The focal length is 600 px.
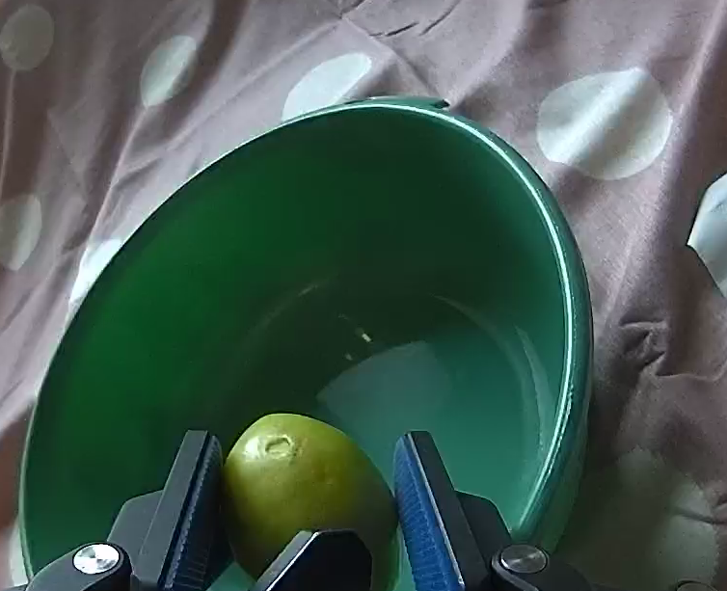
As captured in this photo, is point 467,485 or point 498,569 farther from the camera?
point 467,485

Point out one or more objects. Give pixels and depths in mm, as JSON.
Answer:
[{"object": "round yellow-green fruit", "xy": [303, 482], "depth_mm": 107}, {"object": "green bowl", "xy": [409, 212], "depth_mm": 219}]

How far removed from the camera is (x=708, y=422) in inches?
6.08

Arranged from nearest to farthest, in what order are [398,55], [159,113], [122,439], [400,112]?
[400,112] < [122,439] < [398,55] < [159,113]

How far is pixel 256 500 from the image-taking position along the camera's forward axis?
107 mm

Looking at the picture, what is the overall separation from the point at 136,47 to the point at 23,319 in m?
0.25

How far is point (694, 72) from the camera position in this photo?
210 millimetres

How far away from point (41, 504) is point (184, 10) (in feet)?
1.36

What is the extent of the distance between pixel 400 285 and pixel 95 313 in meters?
0.13

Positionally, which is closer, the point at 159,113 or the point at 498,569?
the point at 498,569

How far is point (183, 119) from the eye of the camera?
1.399ft

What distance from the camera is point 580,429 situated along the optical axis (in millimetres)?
111

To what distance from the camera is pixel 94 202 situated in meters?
0.44

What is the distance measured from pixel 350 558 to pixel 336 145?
155 mm

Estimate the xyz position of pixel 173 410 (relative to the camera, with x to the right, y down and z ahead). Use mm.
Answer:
(-84, 51, 251)

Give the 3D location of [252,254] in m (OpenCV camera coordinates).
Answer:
(-0.047, -0.018, 0.249)

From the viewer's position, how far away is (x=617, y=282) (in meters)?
0.19

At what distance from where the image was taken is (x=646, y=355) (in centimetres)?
17.3
